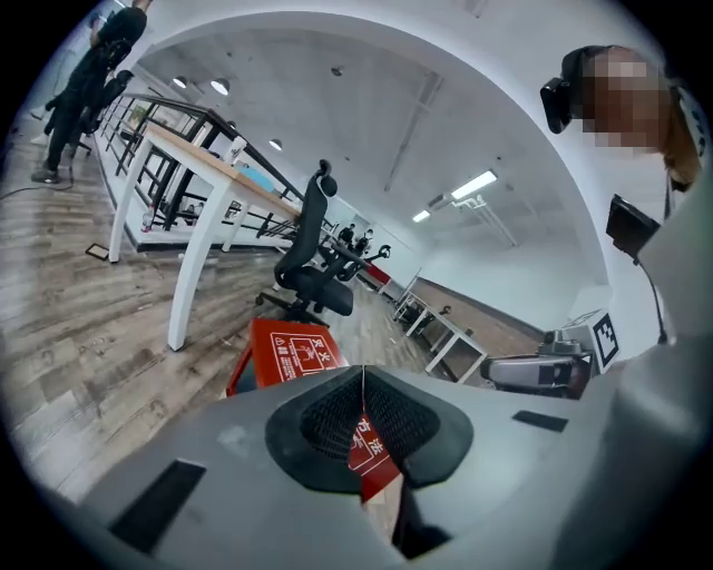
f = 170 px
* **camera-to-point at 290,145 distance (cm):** 464
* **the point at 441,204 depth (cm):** 347
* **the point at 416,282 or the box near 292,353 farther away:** point at 416,282
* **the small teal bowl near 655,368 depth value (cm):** Not found.
